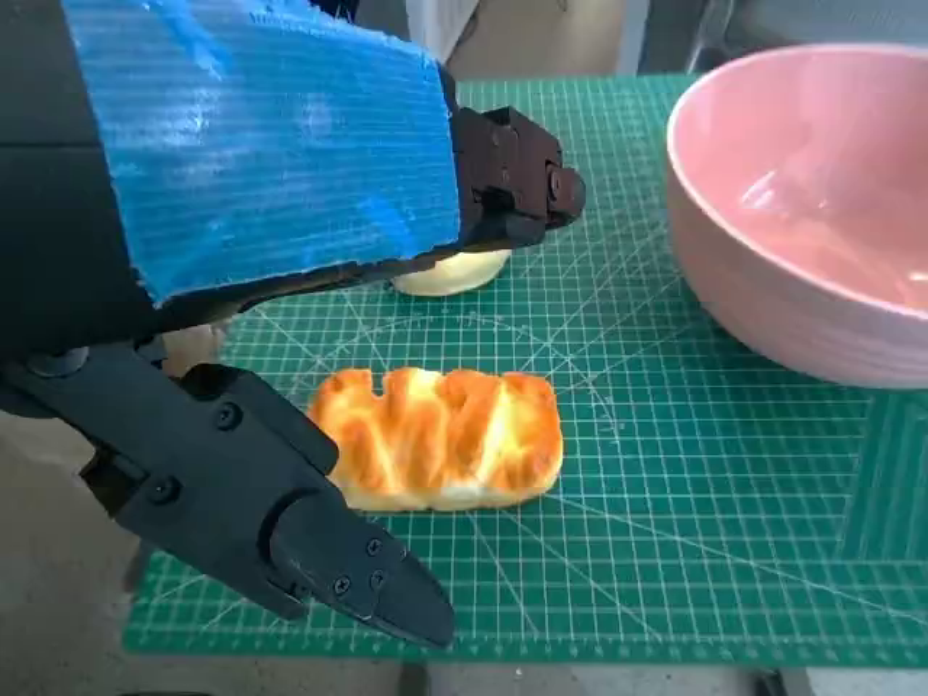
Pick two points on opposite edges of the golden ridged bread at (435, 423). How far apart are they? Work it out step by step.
Real span: about 6.0 cm
Opposite edges: (434, 371), (437, 511)
Span in pixels = sqrt((437 - 434)^2 + (511 - 371)^2) = 140 px
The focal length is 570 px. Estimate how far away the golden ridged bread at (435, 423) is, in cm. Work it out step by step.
Distance from the camera = focal length * real span / span in pixels = 570 * 6.0 / 140 = 24.4 cm
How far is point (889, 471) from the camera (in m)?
0.254
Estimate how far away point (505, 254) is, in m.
0.327
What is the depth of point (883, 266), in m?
0.314
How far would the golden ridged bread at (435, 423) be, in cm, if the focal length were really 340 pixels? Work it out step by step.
Distance from the camera = focal length * real span / span in pixels = 340 * 6.0 / 140 = 14.6 cm
